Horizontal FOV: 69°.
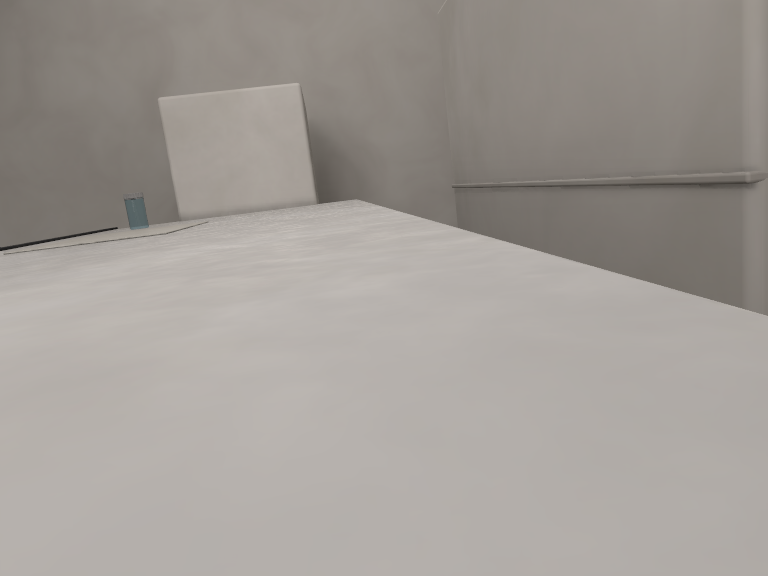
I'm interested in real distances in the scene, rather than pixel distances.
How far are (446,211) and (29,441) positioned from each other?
3.12 metres

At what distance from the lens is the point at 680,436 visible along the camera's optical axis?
0.11 m

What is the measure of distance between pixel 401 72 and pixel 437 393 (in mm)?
3135

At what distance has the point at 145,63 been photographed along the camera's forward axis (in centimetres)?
289.6

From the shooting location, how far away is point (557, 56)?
3.072 ft

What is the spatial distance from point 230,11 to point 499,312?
3159 mm

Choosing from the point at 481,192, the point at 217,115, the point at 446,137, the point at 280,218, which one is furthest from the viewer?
the point at 446,137

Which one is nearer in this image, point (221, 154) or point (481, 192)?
point (481, 192)

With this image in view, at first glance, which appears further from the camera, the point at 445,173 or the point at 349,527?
the point at 445,173

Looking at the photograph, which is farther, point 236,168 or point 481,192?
point 236,168

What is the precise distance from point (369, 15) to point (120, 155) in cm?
151.7

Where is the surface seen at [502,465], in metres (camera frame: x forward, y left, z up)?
(0.105, -0.022, -0.033)

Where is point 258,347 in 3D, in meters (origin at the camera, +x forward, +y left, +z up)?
(0.208, 0.047, -0.022)

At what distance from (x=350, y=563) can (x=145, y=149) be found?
3.25 m

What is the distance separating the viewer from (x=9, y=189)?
2932 mm

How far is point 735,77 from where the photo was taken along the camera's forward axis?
21.76 inches

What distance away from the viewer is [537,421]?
0.396 ft

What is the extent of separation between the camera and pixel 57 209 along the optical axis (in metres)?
2.97

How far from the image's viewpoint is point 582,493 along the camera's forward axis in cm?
9.3

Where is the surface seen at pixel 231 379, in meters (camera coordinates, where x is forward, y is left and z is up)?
(0.175, 0.048, -0.029)

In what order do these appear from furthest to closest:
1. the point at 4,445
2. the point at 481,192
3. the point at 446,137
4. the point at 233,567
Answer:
1. the point at 446,137
2. the point at 481,192
3. the point at 4,445
4. the point at 233,567

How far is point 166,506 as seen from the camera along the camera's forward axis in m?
0.10
